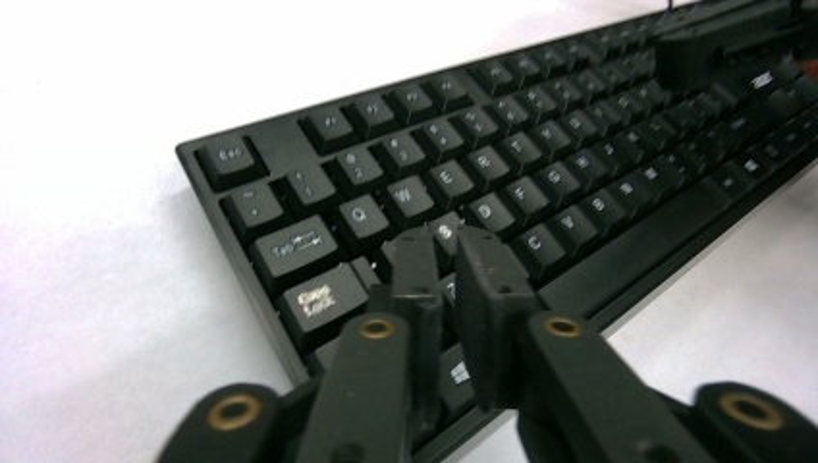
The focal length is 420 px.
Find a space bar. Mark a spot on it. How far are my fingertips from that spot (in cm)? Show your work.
Where the fingertips would meet: at (444, 259), depth ~ 11.4 cm
Space bar: at (591, 284), depth ~ 14.8 cm
Forward = object depth - fingertip depth = 14.8 - 11.4 = 3.4 cm
Right of the fingertips ~ 5.5 cm
Down from the fingertips ~ 1.1 cm
Distance = sqrt(forward**2 + right**2 + down**2) = sqrt(3.4**2 + 5.5**2 + 1.1**2) = 6.6 cm
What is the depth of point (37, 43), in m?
0.176
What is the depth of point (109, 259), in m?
0.134
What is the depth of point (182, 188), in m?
0.154
